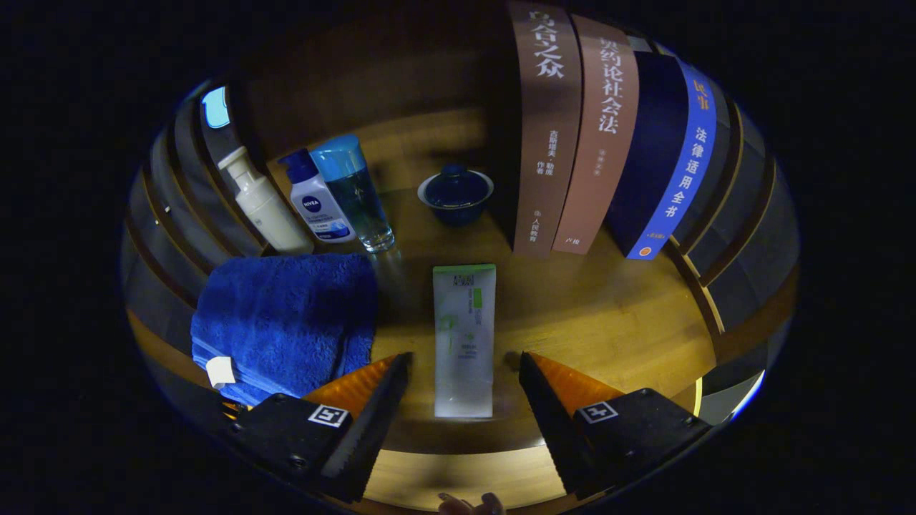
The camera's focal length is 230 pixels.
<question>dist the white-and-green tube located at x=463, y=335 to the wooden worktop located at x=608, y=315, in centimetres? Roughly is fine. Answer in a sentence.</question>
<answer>As the crow flies, the white-and-green tube to the wooden worktop is 12 cm.</answer>
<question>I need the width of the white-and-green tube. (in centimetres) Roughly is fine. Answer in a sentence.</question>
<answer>A gripper closing on the white-and-green tube needs an opening of about 4 cm.</answer>
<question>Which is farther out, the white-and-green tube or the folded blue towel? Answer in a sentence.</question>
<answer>Checking the white-and-green tube against the folded blue towel, the farther from the camera turns out to be the white-and-green tube.</answer>
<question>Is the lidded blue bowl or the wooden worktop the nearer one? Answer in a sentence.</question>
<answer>Between the wooden worktop and the lidded blue bowl, the nearer to the camera turns out to be the wooden worktop.</answer>
